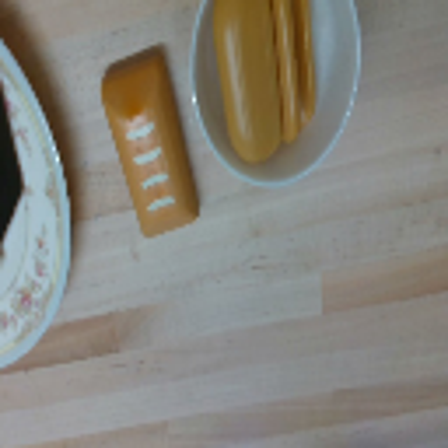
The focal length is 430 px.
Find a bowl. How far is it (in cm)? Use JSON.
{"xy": [337, 106], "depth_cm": 30.6}
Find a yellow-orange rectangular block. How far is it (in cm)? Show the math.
Pixel: (148, 141)
Opposite edges: (120, 150), (181, 133)
Apparent size = √((181 − 120)² + (150 − 133)²) = 63 px
Physical size ≈ 4.5 cm
Distance = focal length × physical size ÷ apparent size = 430 × 4.5 ÷ 63 = 30.7 cm
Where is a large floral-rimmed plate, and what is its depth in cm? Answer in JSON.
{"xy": [26, 229], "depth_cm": 34.6}
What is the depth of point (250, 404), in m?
0.428
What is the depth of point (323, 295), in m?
0.390
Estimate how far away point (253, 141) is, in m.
0.301
